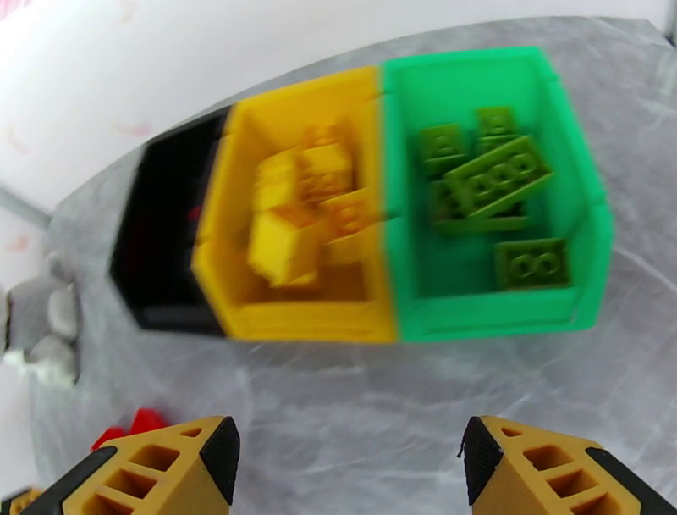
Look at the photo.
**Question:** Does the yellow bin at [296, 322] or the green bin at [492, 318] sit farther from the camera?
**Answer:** The yellow bin.

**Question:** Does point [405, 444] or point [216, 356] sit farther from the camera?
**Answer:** Point [216, 356].

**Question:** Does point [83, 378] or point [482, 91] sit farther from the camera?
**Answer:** Point [83, 378].

